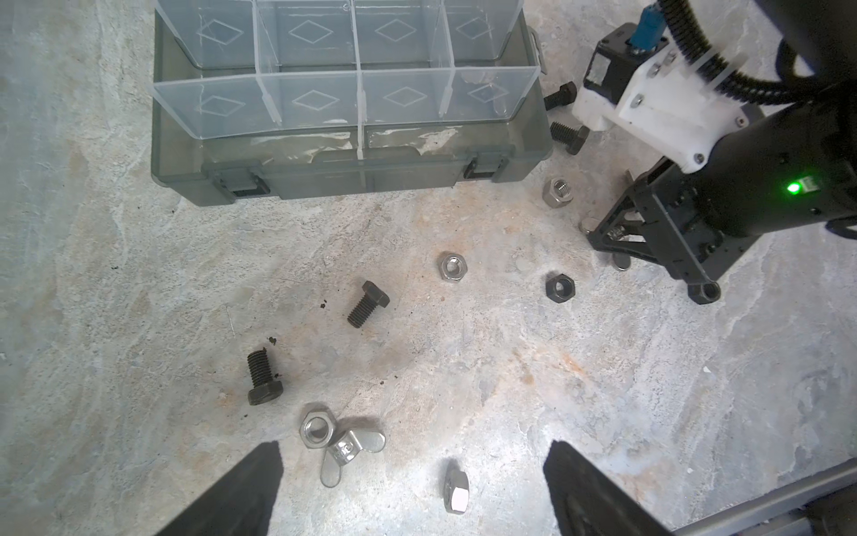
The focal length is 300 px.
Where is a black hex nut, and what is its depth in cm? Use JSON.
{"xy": [560, 285], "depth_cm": 27.1}
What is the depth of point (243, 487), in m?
0.07
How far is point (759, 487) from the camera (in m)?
0.26
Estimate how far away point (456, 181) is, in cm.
26.4
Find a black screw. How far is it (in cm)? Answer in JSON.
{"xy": [563, 97], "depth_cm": 30.0}
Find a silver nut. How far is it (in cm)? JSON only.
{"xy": [558, 196], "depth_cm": 27.6}
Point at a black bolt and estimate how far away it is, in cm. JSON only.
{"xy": [373, 298], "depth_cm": 23.4}
